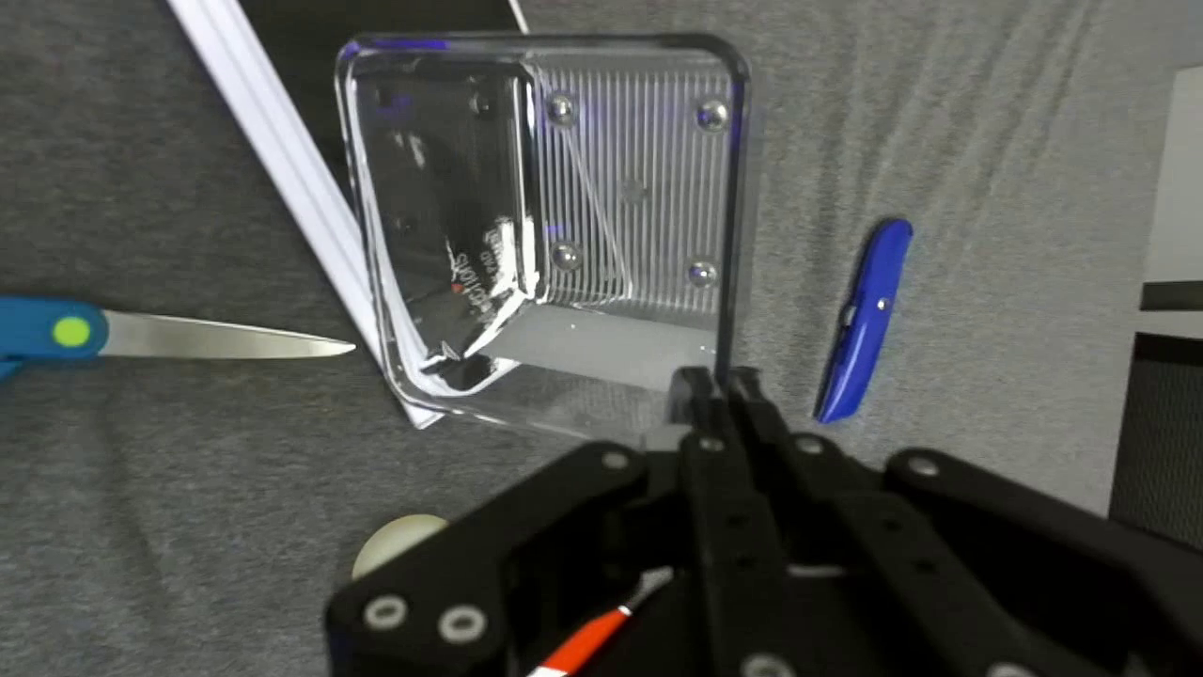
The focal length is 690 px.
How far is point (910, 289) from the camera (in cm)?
48.3
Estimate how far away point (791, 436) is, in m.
0.132
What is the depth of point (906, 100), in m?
0.460
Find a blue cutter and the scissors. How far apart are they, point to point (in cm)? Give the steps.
Blue cutter: pixel (869, 324), depth ≈ 44.5 cm
Scissors: pixel (178, 336), depth ≈ 26.7 cm
Difference in the image plane ≈ 33.7 cm
Depth difference = 44.5 - 26.7 = 17.8 cm
Distance = √(difference in the image plane² + depth difference²) = √(33.7² + 17.8²) = 38.1 cm
